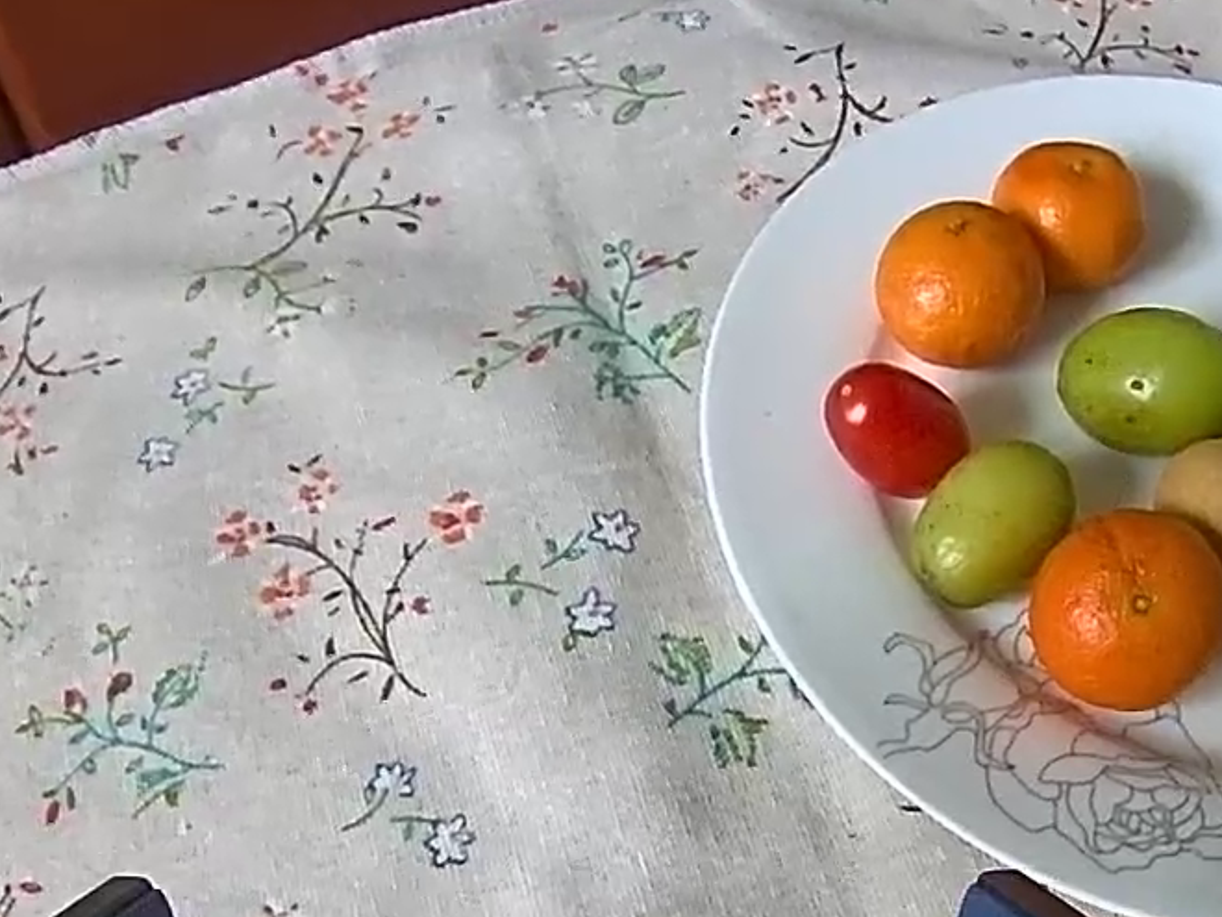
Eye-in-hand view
The real-world width of the cherry tomato at (x=891, y=423) is close to 1.0 inches.
In camera coordinates, the cherry tomato at (x=891, y=423) has a depth of 9.2 inches.
